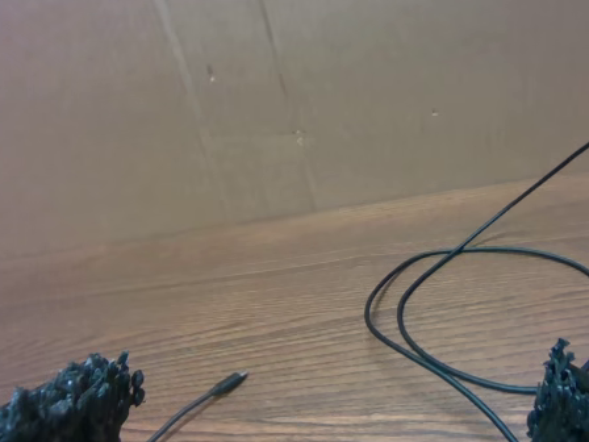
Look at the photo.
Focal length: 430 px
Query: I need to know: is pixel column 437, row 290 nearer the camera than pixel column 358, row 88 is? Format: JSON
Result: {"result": true}
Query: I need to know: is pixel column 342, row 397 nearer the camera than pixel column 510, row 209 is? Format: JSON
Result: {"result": true}
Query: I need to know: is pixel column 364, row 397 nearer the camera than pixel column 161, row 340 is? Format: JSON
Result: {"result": true}
